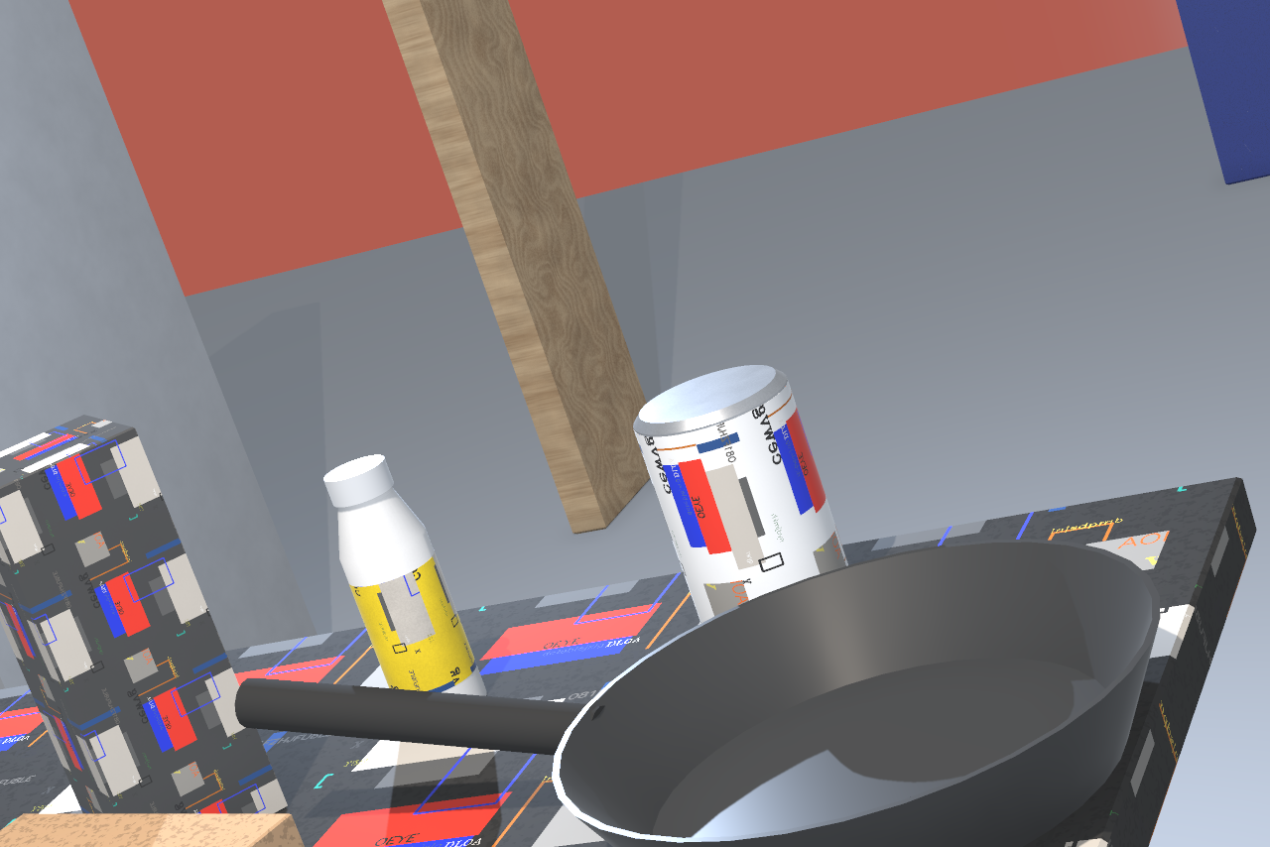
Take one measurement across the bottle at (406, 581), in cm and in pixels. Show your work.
True size ≈ 4.2 cm
Edge pixels: (355, 601), (441, 569)
Size in the image = sqrt((441 - 355)^2 + (601 - 569)^2) = 92 px
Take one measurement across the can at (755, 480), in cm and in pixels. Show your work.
True size ≈ 7.3 cm
Edge pixels: (663, 512), (814, 460)
Size in the image = sqrt((814 - 663)^2 + (512 - 460)^2) = 160 px
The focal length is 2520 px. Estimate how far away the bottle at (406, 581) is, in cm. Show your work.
Distance from the camera = focal length * true size / size in the image = 2520 * 4.2 / 92 = 115.0 cm
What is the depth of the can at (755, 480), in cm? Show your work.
Distance from the camera = focal length * true size / size in the image = 2520 * 7.3 / 160 = 115.0 cm
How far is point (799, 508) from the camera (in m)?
1.140
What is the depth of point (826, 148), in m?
5.574
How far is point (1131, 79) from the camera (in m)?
5.205
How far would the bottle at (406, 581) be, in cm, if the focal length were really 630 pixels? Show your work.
Distance from the camera = focal length * true size / size in the image = 630 * 4.2 / 92 = 28.8 cm
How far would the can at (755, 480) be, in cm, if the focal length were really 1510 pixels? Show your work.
Distance from the camera = focal length * true size / size in the image = 1510 * 7.3 / 160 = 68.9 cm
